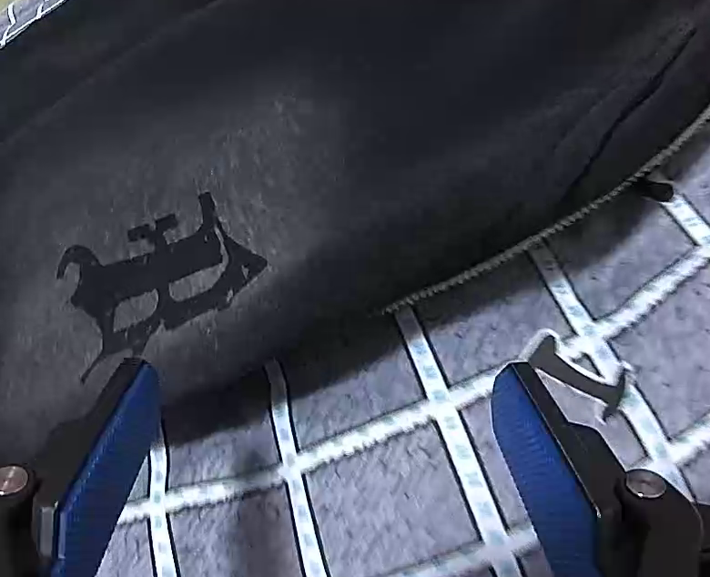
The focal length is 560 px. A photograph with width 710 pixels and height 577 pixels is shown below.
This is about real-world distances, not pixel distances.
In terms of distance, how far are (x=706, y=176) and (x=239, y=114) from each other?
0.154 meters

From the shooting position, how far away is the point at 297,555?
13.1cm

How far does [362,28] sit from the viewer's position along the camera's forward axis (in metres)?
0.185

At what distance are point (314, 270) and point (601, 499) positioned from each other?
0.330ft

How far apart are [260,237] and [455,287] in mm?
58

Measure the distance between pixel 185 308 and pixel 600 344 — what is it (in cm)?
11.6

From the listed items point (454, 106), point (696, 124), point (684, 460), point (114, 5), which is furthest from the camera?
point (114, 5)

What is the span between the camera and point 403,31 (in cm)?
18.1

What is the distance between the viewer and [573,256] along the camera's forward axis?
150 mm

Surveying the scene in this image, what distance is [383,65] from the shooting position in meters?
0.177

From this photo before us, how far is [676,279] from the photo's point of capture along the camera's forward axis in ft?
0.437

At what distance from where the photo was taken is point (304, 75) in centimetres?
18.3

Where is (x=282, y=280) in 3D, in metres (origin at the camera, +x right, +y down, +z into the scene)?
(-0.020, -0.002, 0.157)

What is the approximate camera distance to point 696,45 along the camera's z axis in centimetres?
13.7

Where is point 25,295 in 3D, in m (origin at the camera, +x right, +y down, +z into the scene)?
(-0.120, 0.005, 0.181)

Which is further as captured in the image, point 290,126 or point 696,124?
point 290,126

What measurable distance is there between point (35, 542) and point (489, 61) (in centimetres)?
17.3

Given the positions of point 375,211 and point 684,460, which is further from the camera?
point 375,211

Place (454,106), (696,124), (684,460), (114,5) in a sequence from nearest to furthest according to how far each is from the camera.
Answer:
(684,460), (696,124), (454,106), (114,5)

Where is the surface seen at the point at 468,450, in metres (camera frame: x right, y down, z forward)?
(0.028, 0.040, 0.132)

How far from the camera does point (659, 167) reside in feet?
0.491

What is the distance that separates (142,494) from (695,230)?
176mm

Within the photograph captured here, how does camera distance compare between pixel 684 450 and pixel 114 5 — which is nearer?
pixel 684 450
